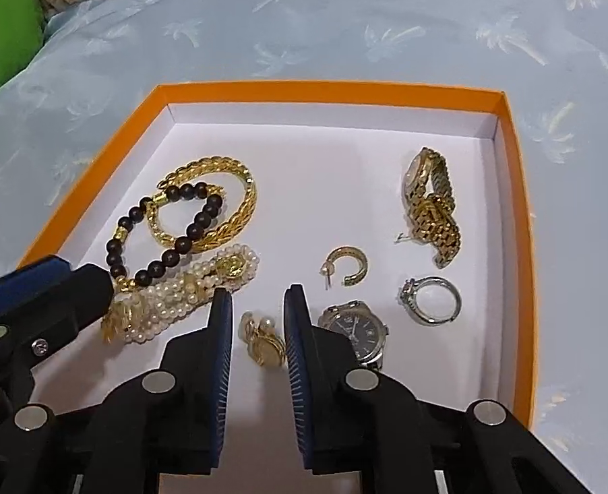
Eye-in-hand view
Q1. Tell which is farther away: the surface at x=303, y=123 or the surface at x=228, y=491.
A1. The surface at x=303, y=123

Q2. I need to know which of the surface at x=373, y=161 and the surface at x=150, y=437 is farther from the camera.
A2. The surface at x=373, y=161

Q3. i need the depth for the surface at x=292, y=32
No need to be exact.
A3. Around 30 centimetres

